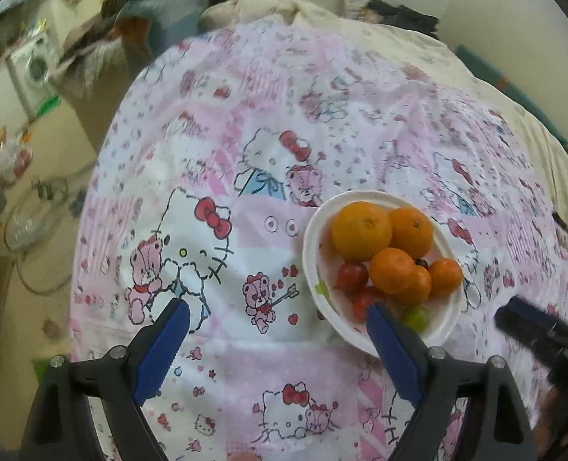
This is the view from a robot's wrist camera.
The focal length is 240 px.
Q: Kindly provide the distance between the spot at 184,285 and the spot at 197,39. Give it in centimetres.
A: 42.5 cm.
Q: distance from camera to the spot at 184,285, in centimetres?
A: 19.1 cm.
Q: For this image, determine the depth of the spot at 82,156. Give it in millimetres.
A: 907 mm.
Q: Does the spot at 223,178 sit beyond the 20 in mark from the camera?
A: No.
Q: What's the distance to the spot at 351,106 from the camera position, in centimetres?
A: 39.1 cm.
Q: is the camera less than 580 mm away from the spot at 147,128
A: Yes.
